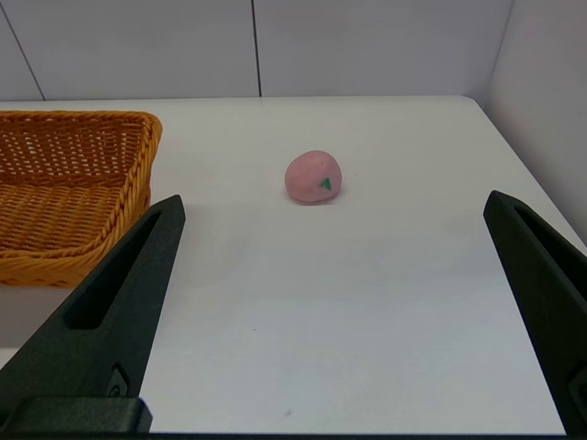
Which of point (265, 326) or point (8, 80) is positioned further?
point (8, 80)

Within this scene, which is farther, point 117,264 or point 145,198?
point 145,198

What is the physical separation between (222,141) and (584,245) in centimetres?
43.8

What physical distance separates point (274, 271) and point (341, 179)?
141mm

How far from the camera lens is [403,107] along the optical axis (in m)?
0.620

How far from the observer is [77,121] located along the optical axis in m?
0.409

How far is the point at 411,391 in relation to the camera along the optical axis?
259mm

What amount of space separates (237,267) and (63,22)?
52.1 cm

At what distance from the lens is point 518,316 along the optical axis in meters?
0.302

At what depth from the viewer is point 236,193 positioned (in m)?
0.449

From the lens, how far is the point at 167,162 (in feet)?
1.674

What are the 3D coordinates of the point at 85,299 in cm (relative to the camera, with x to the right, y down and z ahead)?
(-4.4, 1.7, 8.3)

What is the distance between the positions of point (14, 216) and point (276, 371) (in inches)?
13.18

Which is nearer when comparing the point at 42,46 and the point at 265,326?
the point at 265,326

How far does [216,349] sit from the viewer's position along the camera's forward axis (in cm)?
29.0

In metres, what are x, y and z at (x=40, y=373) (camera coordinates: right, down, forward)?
(-0.043, 0.026, 0.066)

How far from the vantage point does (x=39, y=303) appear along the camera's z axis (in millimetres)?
331

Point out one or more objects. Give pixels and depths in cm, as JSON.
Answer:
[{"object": "round fuzzy peach", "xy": [312, 176], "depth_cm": 40.9}]
